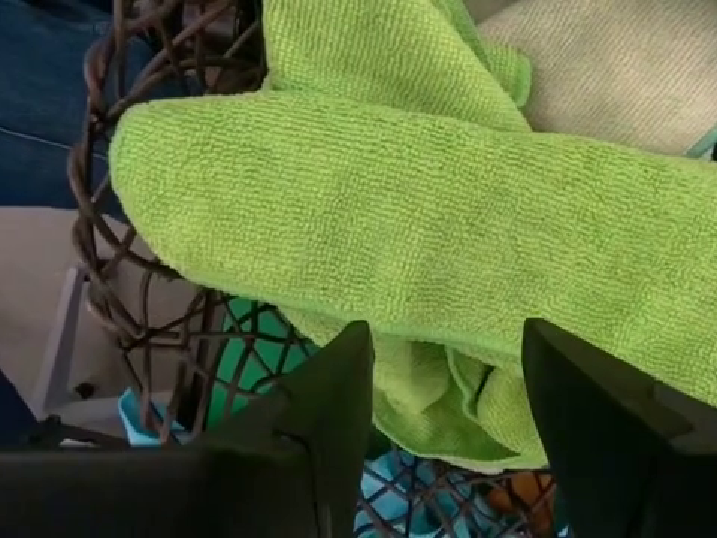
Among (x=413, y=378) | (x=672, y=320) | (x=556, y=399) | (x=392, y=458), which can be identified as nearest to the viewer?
(x=556, y=399)

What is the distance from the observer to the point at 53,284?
1.205m

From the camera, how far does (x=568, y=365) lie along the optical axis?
0.079 m

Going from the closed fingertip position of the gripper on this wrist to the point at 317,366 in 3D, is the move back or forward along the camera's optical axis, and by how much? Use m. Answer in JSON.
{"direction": "back", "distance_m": 0.025}

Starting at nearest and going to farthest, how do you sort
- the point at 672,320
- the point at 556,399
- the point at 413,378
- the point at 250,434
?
the point at 250,434 → the point at 556,399 → the point at 672,320 → the point at 413,378

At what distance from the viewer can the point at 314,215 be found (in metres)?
0.153

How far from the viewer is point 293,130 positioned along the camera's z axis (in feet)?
0.501

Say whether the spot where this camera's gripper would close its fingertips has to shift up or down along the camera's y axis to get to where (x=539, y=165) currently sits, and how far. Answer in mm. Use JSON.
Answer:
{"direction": "up", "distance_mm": 51}

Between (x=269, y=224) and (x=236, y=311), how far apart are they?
135 mm

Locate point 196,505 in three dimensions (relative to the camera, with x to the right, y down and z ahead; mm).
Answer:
(-12, 17, 37)

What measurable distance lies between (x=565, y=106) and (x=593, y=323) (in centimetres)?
8.7

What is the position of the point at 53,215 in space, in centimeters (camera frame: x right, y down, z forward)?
(-70.2, -12.3, 116.9)

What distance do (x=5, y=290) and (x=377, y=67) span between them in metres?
1.368

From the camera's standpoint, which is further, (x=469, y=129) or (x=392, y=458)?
(x=392, y=458)

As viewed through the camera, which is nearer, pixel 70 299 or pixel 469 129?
pixel 469 129

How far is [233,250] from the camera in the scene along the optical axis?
0.511ft

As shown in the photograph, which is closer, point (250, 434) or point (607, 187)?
point (250, 434)

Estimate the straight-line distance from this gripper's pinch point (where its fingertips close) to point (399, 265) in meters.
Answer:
0.047

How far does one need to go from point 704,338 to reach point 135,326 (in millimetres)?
201

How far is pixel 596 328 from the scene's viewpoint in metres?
0.148

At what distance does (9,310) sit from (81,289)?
9.16 inches

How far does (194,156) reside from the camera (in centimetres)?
15.3

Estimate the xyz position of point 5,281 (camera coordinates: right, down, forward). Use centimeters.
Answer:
(-84.0, 3.0, 121.9)

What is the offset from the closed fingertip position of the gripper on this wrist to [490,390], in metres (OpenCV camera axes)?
(0.034, 0.031, 0.084)

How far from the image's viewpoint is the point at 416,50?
0.151 m

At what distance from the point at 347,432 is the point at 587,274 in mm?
101

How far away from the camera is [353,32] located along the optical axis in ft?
0.504
